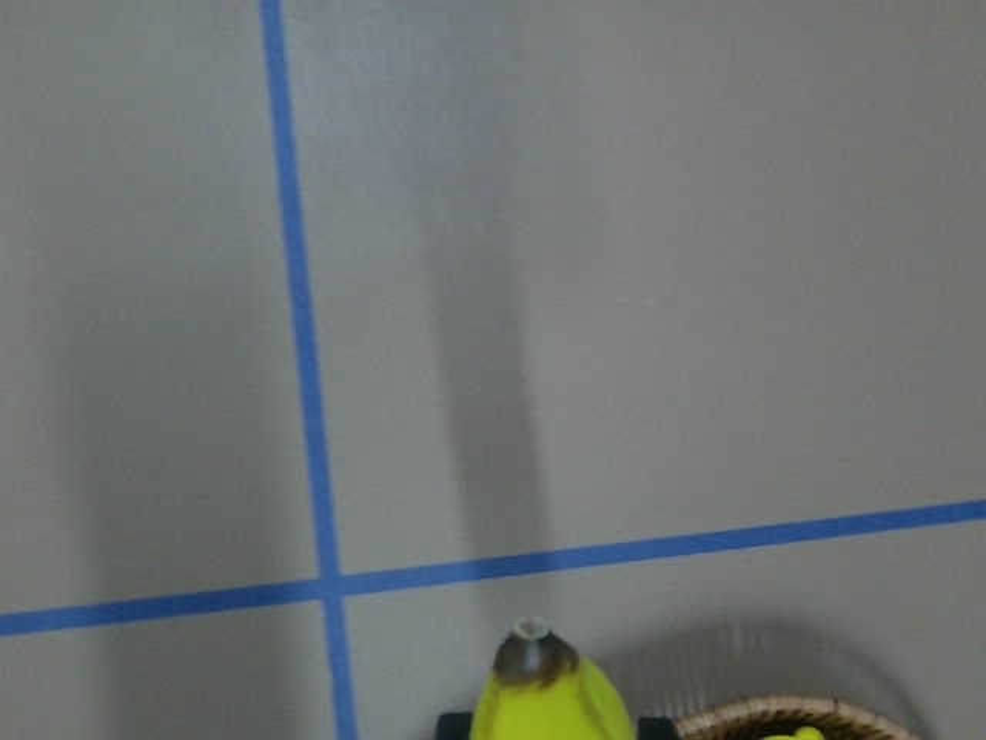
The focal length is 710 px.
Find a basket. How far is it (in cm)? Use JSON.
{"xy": [755, 717], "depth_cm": 32.2}
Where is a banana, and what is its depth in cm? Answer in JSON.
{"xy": [546, 692], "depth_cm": 12.9}
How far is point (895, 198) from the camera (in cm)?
38.1
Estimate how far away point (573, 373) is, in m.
0.362
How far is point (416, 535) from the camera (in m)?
0.351
